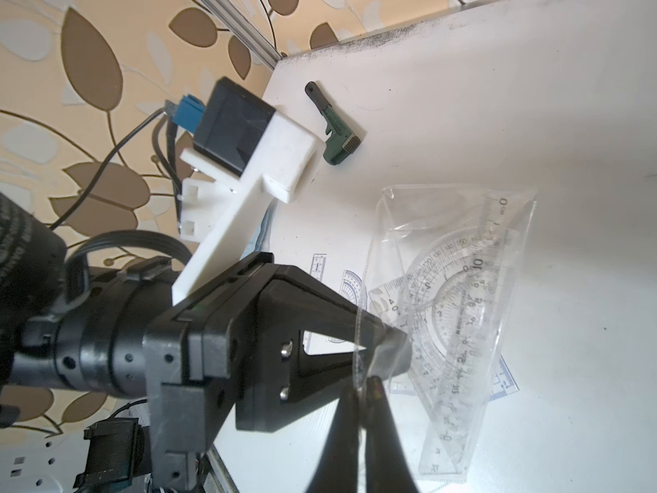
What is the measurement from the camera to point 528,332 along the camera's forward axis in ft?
0.744

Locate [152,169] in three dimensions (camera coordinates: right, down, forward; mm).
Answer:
(-396, -165, 669)

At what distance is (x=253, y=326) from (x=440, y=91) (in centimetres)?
36.7

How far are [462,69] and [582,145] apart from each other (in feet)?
0.585

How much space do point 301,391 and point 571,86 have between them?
35.6 centimetres

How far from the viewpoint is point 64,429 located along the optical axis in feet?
2.324

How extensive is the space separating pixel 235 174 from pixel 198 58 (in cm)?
69.1

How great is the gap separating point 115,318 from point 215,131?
3.95 inches

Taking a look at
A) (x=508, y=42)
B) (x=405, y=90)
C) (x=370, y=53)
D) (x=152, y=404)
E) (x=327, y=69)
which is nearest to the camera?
(x=152, y=404)

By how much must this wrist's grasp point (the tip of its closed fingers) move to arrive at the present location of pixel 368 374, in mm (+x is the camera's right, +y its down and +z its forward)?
(4, -6, 3)

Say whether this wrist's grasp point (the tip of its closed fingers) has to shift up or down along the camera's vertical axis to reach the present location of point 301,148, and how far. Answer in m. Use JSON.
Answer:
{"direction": "up", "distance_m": 0.089}

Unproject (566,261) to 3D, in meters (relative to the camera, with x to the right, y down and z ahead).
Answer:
(0.208, 0.012, 0.221)

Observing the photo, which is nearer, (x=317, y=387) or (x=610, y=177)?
(x=317, y=387)

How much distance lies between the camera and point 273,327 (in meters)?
0.137

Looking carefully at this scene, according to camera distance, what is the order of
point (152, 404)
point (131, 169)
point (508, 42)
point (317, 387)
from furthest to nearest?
point (131, 169)
point (508, 42)
point (317, 387)
point (152, 404)

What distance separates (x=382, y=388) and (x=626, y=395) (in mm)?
225

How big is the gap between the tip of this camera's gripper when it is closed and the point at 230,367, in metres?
0.050

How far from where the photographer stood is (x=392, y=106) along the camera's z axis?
15.88 inches

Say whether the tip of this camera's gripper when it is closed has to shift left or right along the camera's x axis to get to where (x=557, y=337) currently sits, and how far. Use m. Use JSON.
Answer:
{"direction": "right", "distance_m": 0.181}

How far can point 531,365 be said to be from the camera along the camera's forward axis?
0.220 m

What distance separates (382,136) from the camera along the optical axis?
40.1cm

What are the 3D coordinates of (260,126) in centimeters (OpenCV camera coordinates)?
(-3.0, -5.0, 12.6)

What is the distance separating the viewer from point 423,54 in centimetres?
39.1

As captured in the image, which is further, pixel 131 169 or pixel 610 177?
pixel 131 169

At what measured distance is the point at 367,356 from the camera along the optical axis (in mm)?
96

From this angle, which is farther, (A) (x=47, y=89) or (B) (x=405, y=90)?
(A) (x=47, y=89)

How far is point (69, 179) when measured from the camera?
1.952 ft
